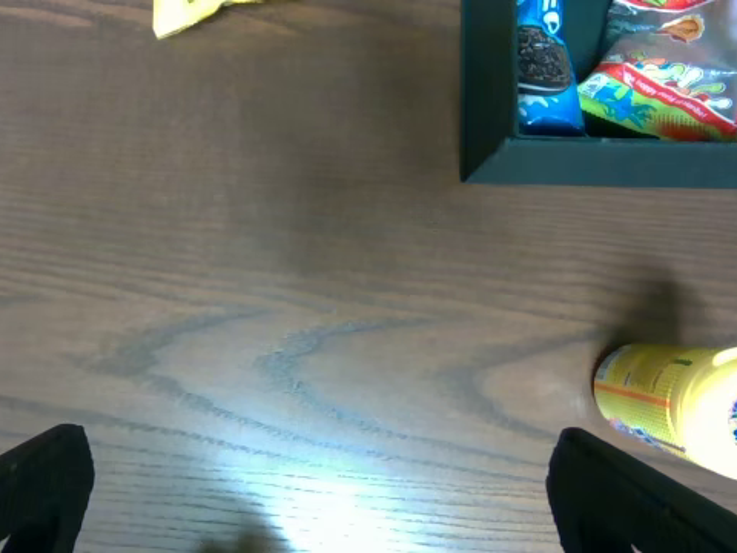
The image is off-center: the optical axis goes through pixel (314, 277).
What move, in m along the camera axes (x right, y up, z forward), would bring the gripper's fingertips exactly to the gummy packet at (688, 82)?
(0.205, 0.140, 0.174)

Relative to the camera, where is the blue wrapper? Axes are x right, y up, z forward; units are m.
(0.122, 0.088, 0.259)

